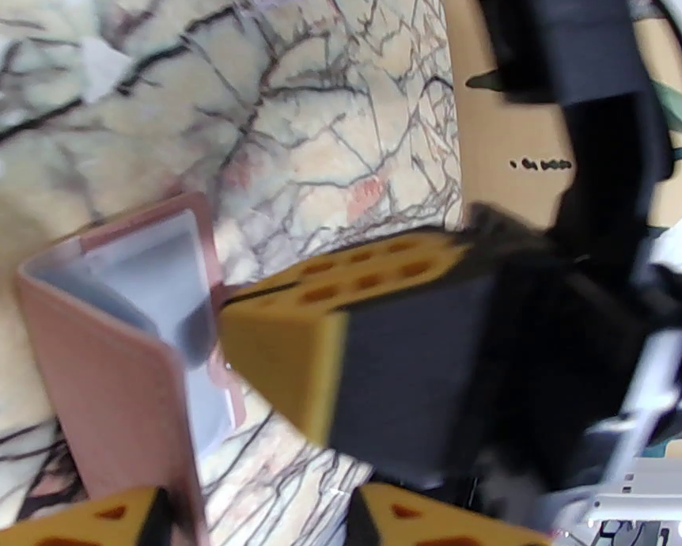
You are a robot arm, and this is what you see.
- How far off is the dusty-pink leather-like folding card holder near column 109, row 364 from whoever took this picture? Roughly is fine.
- 4 in.
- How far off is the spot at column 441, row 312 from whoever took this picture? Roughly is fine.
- 4 in.
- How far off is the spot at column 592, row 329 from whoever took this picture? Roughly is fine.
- 4 in.
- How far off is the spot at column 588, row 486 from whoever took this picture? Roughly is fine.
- 4 in.
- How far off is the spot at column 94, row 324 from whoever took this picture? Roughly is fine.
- 4 in.
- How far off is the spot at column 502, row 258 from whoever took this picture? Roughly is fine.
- 5 in.
